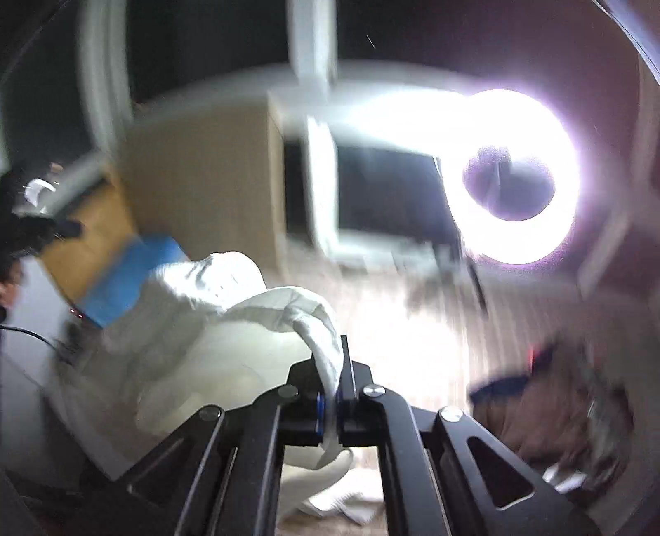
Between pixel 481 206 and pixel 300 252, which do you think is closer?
pixel 481 206

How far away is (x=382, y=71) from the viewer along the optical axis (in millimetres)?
345

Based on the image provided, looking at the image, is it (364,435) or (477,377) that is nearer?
(364,435)

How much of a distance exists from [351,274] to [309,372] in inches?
19.97

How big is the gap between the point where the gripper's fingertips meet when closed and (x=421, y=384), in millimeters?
353

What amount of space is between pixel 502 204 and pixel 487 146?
107 mm

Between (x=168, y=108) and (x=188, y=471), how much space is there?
72.4 cm

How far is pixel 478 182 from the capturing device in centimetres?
37.4

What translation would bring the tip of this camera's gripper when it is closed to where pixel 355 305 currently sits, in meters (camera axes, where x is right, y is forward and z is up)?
(0.052, 0.404, -0.027)

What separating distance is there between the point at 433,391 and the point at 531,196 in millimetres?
406

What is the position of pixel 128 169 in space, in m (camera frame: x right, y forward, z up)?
(-0.617, 0.545, 0.325)

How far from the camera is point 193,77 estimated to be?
39.3 centimetres

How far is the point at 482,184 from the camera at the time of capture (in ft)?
1.224

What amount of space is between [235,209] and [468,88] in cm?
56.3

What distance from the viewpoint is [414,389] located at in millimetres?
397

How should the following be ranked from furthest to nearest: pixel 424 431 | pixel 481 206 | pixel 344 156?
pixel 344 156 → pixel 481 206 → pixel 424 431

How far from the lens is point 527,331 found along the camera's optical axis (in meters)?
0.448

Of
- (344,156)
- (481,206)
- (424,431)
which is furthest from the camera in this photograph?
(344,156)

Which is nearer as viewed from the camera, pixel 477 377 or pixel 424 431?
pixel 424 431

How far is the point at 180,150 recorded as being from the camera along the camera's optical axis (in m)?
0.495

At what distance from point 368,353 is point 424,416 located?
398mm

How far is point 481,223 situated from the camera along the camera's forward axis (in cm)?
38.5

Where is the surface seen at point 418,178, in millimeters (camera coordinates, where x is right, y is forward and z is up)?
(193, 507, 213)

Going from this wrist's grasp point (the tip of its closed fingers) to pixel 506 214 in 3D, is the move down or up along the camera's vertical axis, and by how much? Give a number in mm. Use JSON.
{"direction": "up", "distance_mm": 143}

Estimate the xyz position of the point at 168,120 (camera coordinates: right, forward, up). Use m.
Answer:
(-0.406, 0.450, 0.387)

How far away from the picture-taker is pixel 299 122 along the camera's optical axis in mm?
434

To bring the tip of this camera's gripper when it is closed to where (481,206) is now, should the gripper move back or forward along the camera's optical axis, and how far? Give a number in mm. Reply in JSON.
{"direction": "forward", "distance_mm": 250}
